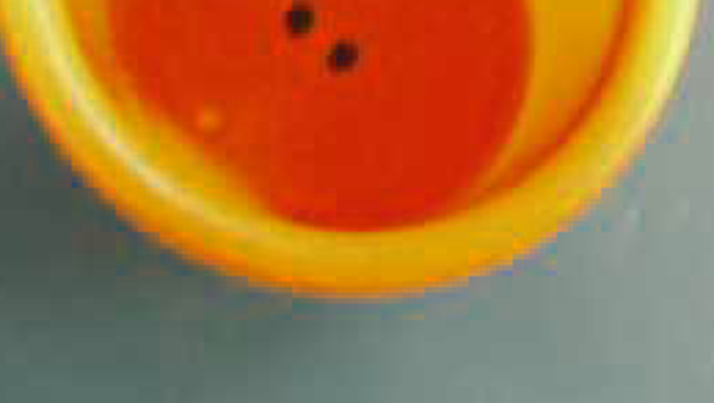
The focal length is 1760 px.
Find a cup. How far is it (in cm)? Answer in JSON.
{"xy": [340, 26], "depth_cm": 22.0}
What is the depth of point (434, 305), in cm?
22.9
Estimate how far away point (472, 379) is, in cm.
23.0
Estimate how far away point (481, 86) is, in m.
0.221
